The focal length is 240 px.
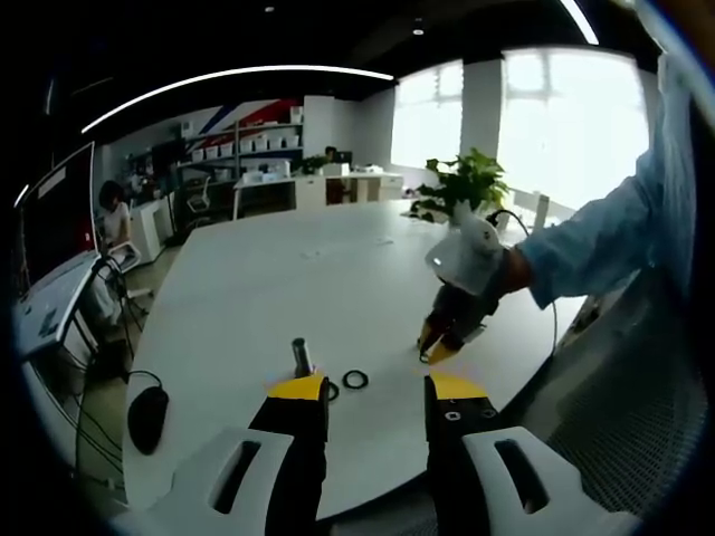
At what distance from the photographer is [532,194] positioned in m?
2.094

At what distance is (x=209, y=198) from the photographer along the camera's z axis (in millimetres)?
4052

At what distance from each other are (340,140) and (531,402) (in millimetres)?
6178

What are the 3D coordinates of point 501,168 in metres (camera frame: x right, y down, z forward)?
(0.567, -0.461, 0.857)

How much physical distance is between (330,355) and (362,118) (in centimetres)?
625.2

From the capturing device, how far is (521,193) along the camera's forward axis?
7.293 feet

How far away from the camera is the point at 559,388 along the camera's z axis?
25.7cm

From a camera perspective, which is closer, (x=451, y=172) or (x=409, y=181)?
(x=451, y=172)

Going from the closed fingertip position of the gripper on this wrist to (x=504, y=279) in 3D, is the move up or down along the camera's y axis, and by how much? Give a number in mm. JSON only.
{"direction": "up", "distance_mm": 42}

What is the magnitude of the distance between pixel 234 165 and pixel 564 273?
5778 millimetres

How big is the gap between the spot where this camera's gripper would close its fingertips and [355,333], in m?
0.272

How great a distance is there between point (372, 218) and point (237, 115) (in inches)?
220.25

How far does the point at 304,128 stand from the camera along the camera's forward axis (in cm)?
468.3

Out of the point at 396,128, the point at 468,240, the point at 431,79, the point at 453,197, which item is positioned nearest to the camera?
the point at 468,240

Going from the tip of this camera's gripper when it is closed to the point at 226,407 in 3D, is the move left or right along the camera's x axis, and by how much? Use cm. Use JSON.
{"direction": "left", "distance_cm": 19.4}

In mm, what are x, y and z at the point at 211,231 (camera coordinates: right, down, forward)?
(-724, -184, 872)

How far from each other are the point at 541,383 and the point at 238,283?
660mm

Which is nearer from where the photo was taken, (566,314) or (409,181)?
(566,314)

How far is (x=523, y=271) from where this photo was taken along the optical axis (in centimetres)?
23.6

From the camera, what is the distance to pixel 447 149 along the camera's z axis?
3.191 m

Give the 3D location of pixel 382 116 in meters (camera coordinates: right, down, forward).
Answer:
(0.223, -3.459, 4.415)

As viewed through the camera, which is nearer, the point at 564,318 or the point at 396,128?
the point at 564,318

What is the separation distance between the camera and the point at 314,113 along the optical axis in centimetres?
467.9

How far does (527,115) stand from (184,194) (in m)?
5.840

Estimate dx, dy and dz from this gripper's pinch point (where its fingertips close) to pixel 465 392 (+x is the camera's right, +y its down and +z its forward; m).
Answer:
(0.043, 0.001, -0.037)

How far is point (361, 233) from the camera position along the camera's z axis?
831mm

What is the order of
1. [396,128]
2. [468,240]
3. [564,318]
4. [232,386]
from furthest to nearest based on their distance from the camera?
[396,128] → [564,318] → [232,386] → [468,240]
